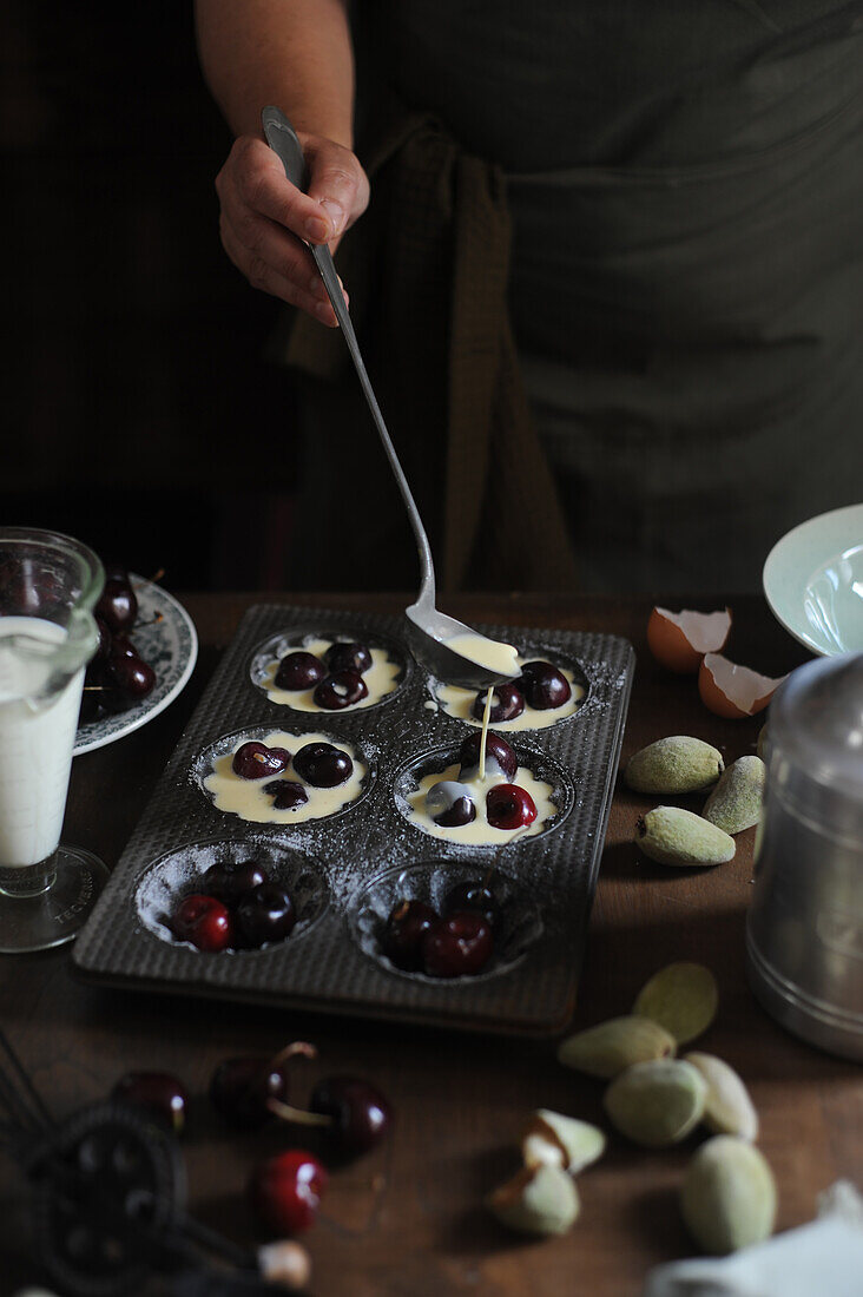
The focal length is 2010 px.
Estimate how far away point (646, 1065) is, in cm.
75.8
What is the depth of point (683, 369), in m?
1.270
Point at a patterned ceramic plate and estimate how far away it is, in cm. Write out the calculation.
Location: (162, 658)
Endpoints: (91, 751), (177, 601)
Apparent size = √((177 - 91)² + (751 - 601)²) = 173 px
Real size ≈ 8.7 cm
Distance from the camera = focal length · real size / apparent size = 2010 · 8.7 / 173 = 101.1 cm
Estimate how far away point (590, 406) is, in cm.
128.8
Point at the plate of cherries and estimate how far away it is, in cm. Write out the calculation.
Location: (133, 659)
Endpoints: (103, 746), (155, 584)
Apparent size = √((155 - 103)² + (746 - 584)²) = 170 px
Real size ≈ 8.4 cm
Distance from the camera = focal length · real size / apparent size = 2010 · 8.4 / 170 = 99.3 cm
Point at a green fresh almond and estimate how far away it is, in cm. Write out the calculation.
Location: (616, 1046)
Endpoints: (558, 1058), (671, 1037)
Apparent size = √((671 - 558)² + (1058 - 1037)²) = 115 px
Real size ≈ 4.4 cm
Distance from the camera = focal length · real size / apparent size = 2010 · 4.4 / 115 = 76.9 cm
